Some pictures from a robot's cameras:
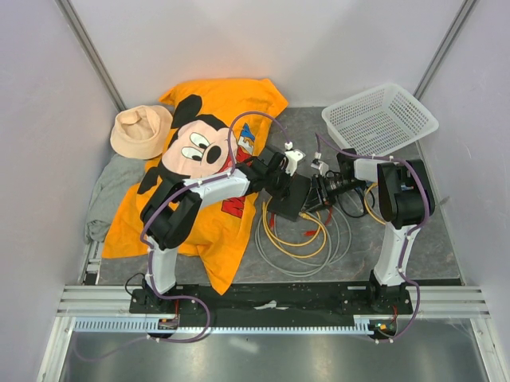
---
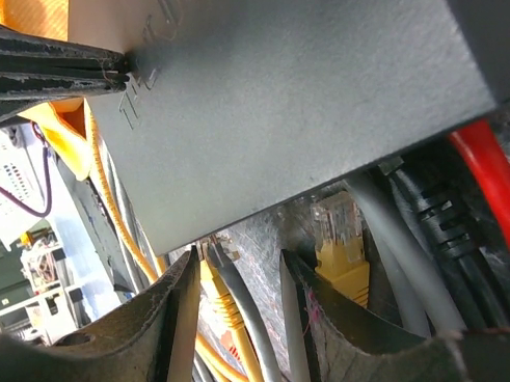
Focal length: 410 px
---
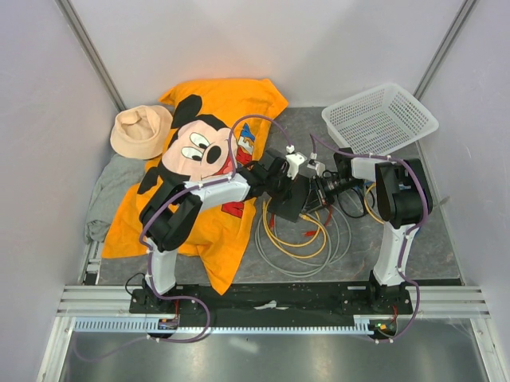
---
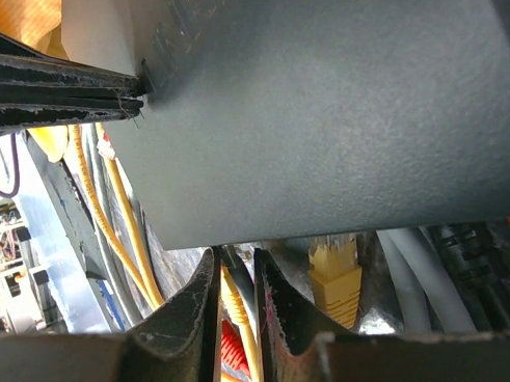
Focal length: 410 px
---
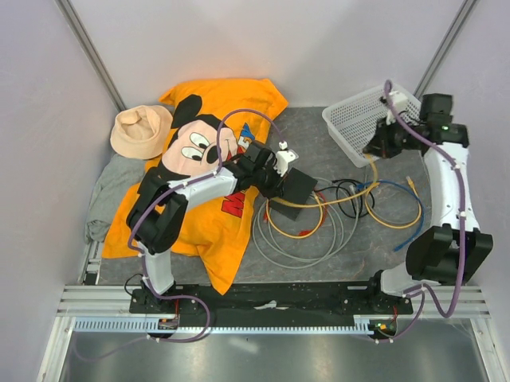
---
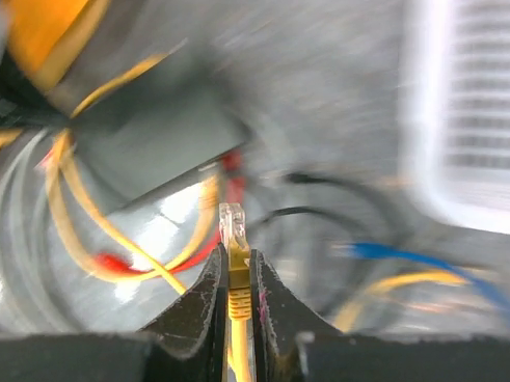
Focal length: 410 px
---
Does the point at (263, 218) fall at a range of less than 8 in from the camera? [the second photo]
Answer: Yes.
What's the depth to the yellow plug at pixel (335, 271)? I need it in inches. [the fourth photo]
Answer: The camera's distance to the yellow plug at pixel (335, 271) comes out to 4.5 in.
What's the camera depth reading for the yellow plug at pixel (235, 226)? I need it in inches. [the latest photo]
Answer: Measured from the camera, the yellow plug at pixel (235, 226) is 5.8 in away.
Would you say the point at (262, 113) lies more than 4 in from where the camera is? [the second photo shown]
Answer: No.
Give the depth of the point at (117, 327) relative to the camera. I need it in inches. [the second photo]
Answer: The camera sees the point at (117, 327) at a depth of 3.1 in.
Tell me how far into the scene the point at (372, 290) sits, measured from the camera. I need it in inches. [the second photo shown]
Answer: The point at (372, 290) has a depth from the camera of 4.7 in.
